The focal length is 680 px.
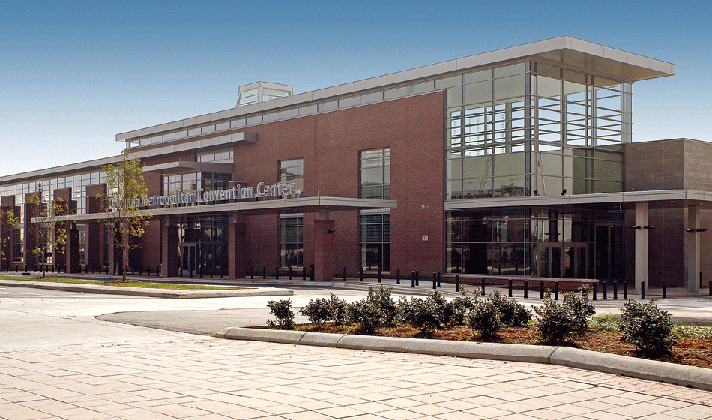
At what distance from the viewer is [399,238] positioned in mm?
42062

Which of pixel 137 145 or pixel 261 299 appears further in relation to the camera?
pixel 137 145

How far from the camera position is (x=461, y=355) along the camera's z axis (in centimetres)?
1069

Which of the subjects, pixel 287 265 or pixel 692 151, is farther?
pixel 287 265

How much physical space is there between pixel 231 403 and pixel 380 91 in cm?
3851

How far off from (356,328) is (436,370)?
393cm

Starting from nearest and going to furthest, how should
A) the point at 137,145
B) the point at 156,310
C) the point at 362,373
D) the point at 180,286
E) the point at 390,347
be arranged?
the point at 362,373 < the point at 390,347 < the point at 156,310 < the point at 180,286 < the point at 137,145

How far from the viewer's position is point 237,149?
5441 centimetres

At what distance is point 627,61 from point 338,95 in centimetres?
1861

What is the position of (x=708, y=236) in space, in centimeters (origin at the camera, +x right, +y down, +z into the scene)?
(2019, 152, 3884)

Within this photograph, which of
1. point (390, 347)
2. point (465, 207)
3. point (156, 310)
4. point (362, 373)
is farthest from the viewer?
point (465, 207)

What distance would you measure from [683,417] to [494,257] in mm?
31556

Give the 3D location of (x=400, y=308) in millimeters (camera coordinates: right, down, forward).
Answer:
(881, 1948, 13406)

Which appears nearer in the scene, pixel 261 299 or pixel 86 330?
pixel 86 330

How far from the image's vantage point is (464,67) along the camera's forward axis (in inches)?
1544

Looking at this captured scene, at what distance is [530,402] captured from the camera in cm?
738

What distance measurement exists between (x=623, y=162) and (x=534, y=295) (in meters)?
15.1

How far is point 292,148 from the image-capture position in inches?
1953

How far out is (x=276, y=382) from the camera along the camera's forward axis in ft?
28.4

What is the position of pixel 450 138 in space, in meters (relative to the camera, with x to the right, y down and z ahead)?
(5.55, -4.22, 40.03)

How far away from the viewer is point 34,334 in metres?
14.2

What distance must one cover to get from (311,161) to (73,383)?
39963 mm

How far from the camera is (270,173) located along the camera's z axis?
51094 mm
